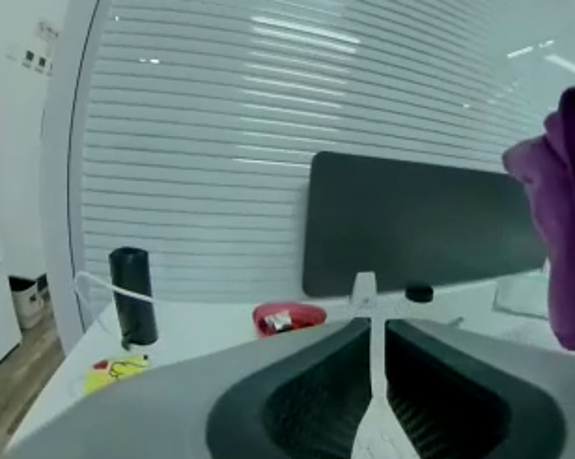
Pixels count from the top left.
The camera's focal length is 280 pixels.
The camera is separated from point (318, 202) by 42.8 cm.
The distance from the camera to point (428, 426) is 8.0 cm.
The camera depth at point (510, 129) is 49.7 cm.
Going straight from point (140, 21) to point (318, 202) covers 41.6 cm.
